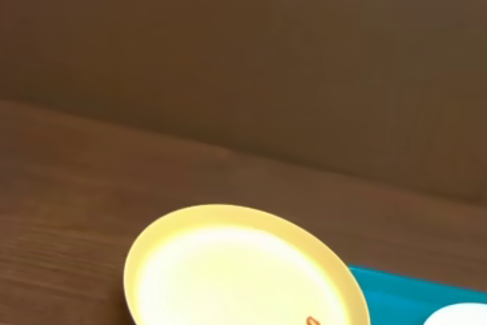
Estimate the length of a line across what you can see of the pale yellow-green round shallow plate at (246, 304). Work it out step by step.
True size ≈ 17.7 cm
Edges: (128, 304), (365, 304)
Apparent size = 365 − 128 = 237 px
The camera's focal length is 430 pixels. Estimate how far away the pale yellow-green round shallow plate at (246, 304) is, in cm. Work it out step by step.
Distance from the camera = focal length × true size ÷ apparent size = 430 × 17.7 ÷ 237 = 32.1 cm
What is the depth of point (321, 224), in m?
0.481
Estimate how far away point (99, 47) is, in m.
0.554
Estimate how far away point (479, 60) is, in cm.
53.7
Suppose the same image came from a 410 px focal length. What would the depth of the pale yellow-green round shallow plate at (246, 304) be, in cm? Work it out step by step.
Distance from the camera = focal length × true size ÷ apparent size = 410 × 17.7 ÷ 237 = 30.6 cm
